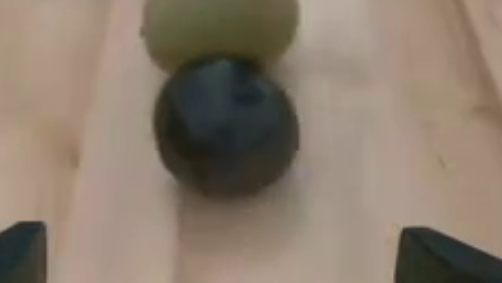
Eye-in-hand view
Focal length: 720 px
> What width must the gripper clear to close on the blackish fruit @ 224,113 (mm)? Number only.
54
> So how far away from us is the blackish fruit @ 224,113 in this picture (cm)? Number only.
26.7
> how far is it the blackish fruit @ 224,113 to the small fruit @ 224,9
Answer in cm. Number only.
6.6
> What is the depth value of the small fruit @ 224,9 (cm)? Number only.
31.4
